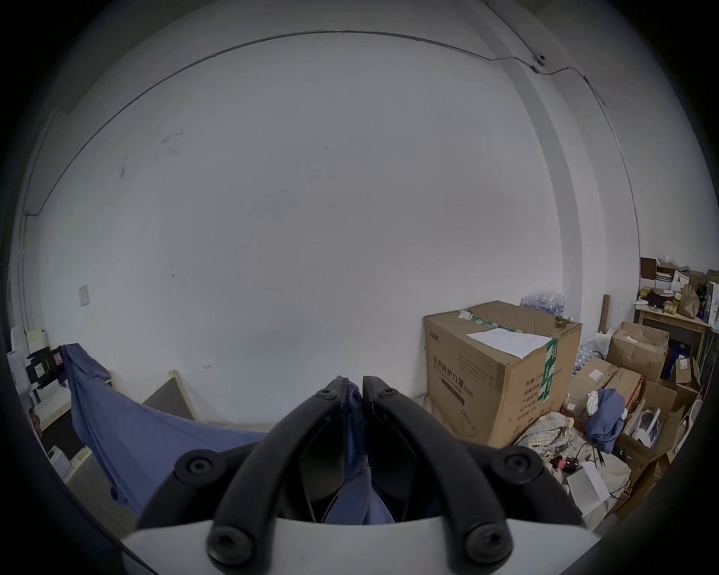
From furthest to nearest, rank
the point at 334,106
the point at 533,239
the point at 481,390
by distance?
the point at 533,239 > the point at 334,106 > the point at 481,390

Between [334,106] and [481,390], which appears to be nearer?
[481,390]

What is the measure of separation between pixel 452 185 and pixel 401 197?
14.04 inches

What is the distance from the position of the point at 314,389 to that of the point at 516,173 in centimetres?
201.9

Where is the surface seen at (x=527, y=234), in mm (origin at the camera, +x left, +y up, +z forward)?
(-1284, 412, 1270)

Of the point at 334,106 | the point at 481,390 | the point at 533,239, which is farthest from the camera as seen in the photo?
the point at 533,239

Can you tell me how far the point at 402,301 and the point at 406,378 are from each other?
1.621 feet

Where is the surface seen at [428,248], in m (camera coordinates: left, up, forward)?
(-0.382, 0.220, 1.132)

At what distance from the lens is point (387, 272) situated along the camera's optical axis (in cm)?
110.9

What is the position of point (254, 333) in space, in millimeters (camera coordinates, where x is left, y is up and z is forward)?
(541, -233, 1000)

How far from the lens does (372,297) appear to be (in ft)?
3.642

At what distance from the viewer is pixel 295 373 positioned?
1.061 m

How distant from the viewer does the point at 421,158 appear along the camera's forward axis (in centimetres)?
104.4

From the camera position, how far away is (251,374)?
1008 millimetres

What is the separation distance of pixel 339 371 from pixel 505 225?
1.446 m

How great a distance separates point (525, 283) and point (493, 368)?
1160 millimetres

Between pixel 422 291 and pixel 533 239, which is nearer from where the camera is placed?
pixel 422 291

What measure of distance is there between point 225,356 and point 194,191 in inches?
35.91

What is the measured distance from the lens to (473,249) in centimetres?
118.9

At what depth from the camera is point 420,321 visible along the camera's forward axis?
3.883ft

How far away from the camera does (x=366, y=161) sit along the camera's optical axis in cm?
100.2

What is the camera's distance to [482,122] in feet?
3.419

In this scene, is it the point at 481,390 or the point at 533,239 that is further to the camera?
the point at 533,239
